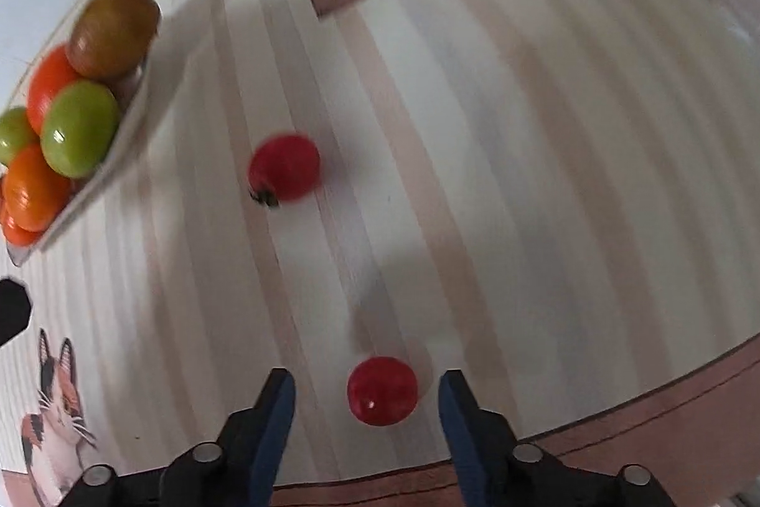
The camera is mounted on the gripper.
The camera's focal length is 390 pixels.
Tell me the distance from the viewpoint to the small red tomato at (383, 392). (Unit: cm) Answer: 13.9 centimeters, roughly.
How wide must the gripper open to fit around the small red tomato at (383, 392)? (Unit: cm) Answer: 2.7 centimeters
